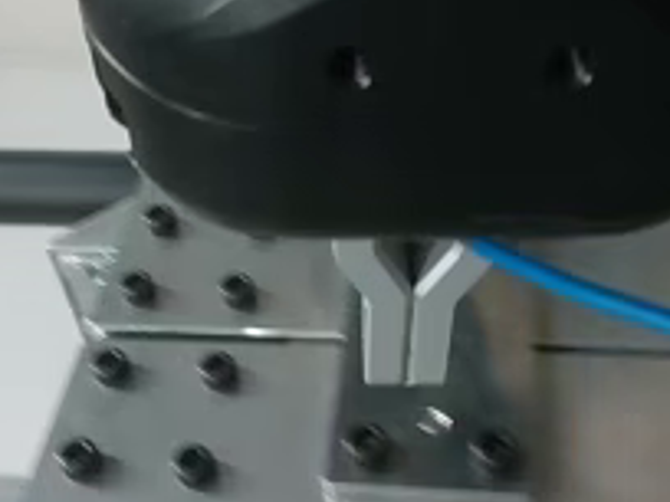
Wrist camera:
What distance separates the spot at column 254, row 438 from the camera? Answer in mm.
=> 248 millimeters
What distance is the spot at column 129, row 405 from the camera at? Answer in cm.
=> 25.9 centimeters
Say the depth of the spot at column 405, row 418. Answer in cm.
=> 24.3 centimeters
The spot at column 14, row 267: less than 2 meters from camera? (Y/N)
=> Y
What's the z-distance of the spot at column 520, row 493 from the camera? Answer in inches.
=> 8.8 inches
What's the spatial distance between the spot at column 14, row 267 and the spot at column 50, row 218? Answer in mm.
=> 997 millimeters
